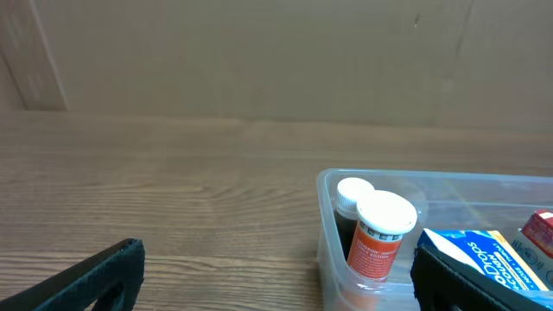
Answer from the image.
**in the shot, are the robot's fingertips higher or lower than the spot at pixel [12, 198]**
lower

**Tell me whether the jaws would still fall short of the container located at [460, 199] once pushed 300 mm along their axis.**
no

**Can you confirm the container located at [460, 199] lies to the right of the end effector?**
yes

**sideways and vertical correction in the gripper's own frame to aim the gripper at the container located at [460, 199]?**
186 mm to the right, then 92 mm down

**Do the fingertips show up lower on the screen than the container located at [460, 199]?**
yes

